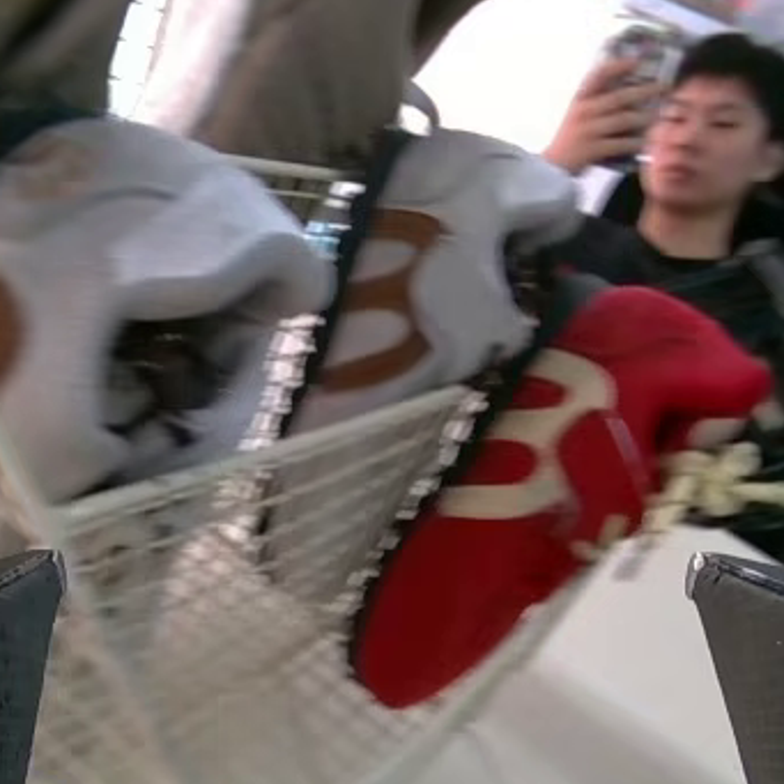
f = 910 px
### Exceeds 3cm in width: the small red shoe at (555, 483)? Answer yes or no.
Yes

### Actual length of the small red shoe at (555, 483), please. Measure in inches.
6.4

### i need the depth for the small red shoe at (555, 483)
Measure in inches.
11.0

